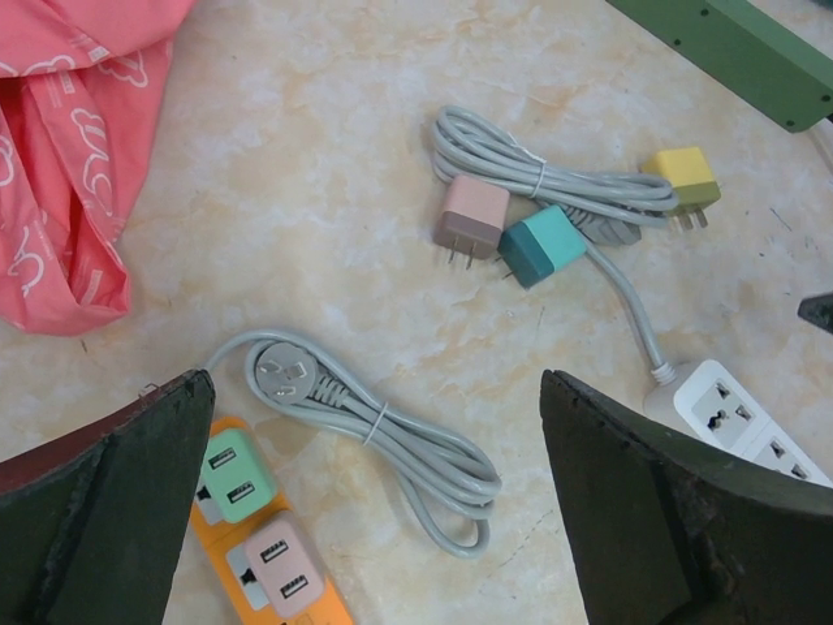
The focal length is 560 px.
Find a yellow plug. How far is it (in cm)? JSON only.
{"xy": [681, 166], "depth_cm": 40.6}
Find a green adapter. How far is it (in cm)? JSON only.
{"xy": [728, 38], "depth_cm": 43.7}
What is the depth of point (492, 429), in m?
0.363
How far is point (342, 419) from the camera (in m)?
0.326
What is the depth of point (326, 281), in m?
0.372
